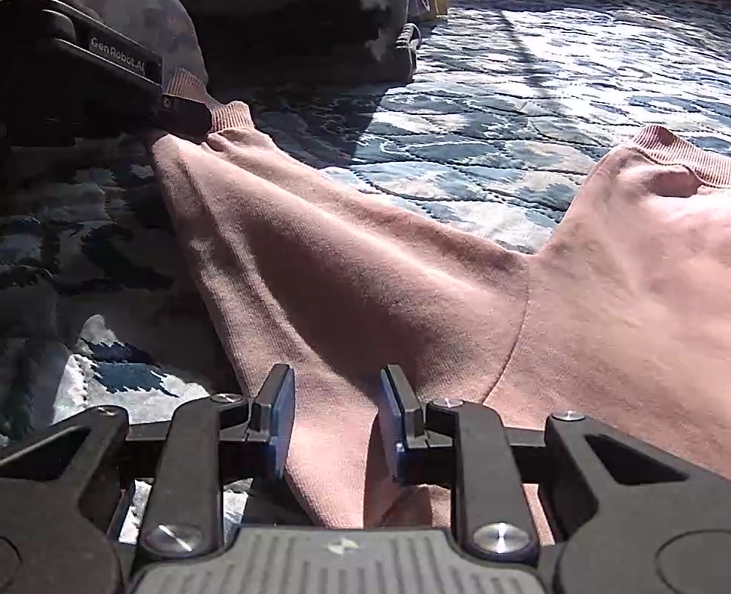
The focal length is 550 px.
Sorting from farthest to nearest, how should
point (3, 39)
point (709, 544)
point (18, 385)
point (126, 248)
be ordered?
1. point (126, 248)
2. point (18, 385)
3. point (3, 39)
4. point (709, 544)

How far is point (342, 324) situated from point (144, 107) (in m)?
0.127

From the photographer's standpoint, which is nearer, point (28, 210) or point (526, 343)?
point (526, 343)

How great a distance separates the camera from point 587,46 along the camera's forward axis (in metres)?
0.574

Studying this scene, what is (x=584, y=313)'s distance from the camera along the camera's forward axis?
194mm

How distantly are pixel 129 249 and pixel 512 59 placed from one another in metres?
0.434

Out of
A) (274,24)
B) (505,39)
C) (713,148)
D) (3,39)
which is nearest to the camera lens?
(3,39)

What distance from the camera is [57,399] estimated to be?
0.181 meters

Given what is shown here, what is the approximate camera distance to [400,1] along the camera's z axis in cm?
50.1

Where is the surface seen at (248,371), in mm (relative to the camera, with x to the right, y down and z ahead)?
(-38, 25, 180)

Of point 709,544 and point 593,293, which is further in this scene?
point 593,293

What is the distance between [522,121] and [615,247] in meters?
0.172

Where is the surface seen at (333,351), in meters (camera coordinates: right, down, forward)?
(-0.011, 0.019, 0.188)

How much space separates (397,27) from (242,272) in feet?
1.267

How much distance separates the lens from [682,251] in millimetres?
233

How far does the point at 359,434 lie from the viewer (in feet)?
0.487

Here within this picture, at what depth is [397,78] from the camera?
0.465 meters

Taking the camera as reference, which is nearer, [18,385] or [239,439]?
[239,439]

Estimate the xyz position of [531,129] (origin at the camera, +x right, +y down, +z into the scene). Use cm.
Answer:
(11.4, -11.2, 35.5)

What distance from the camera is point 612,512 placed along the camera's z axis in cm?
6.2

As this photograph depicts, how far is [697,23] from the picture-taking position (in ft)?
2.598

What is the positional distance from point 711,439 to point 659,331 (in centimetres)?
5.2
